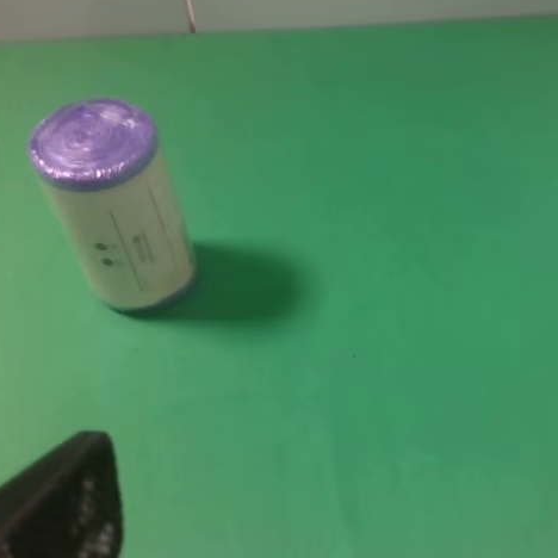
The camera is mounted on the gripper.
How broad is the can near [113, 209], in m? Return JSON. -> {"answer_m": 0.059}
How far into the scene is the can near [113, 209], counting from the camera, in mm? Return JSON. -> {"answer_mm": 372}
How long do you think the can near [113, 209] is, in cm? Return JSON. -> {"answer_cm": 12.3}
